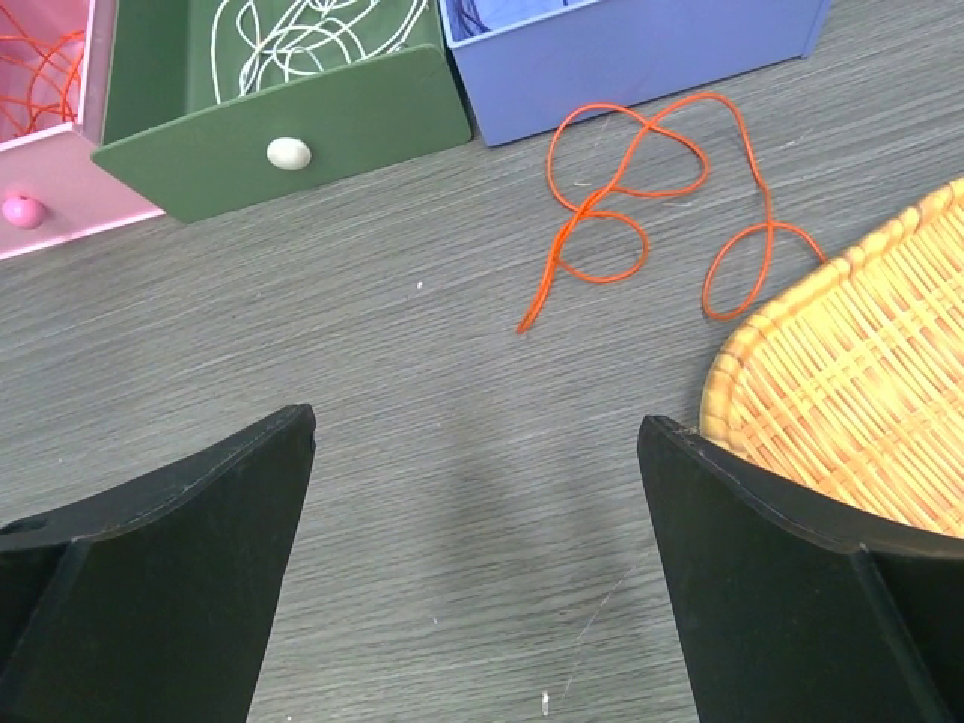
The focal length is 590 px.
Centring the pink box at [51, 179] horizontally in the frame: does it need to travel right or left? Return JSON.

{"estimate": "right"}

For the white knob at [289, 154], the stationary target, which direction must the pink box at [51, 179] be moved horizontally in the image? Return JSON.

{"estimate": "right"}

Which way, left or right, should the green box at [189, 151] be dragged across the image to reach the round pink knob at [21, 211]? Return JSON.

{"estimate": "left"}

